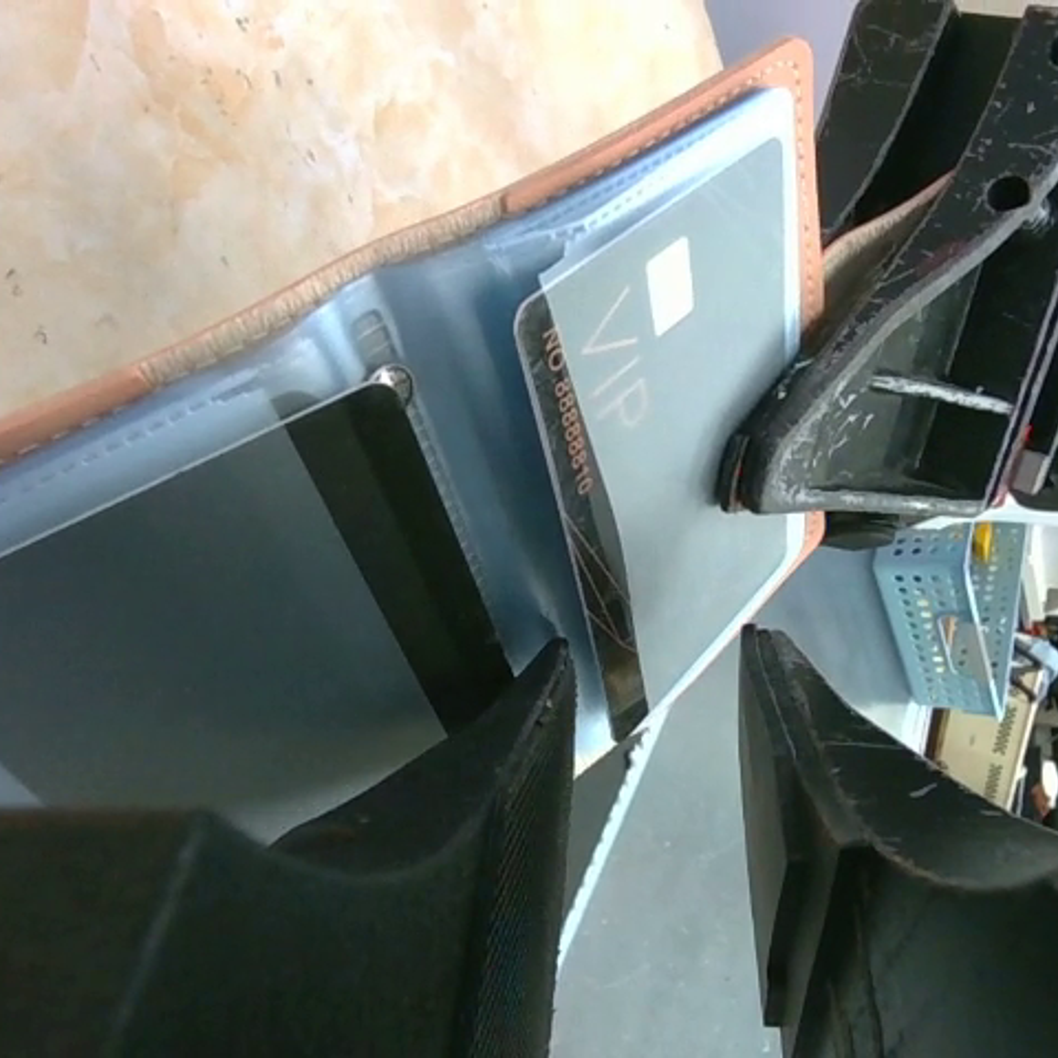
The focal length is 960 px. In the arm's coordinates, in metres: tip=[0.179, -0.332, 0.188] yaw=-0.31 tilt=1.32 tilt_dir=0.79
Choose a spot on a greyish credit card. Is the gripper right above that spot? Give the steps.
Greyish credit card: pixel (677, 303)
Spot straight below the gripper: (56, 666)
Error right in the picture ≈ -0.022 m (measured parallel to the ground, though from here the point appears right of the landing spot)
Error up in the picture ≈ 0.048 m
Picture right, in the arm's axes = (cos(yaw), sin(yaw)) = (cos(-0.31), sin(-0.31)) = (0.952, -0.305)
Picture up, in the arm's axes = (-sin(yaw), cos(yaw)) = (0.305, 0.952)
Move = error right × picture right + error up × picture up = -0.022 × (0.952, -0.305) + 0.048 × (0.305, 0.952) = (-0.006, 0.052) m
Target = tip + move = (0.179, -0.332) + (-0.006, 0.052) = (0.173, -0.280) m
Length of the move = √((-0.006)² + 0.052²) = 0.052 m
Lined up (within 0.02 m)? 0.052 ≥ 0.02, so no
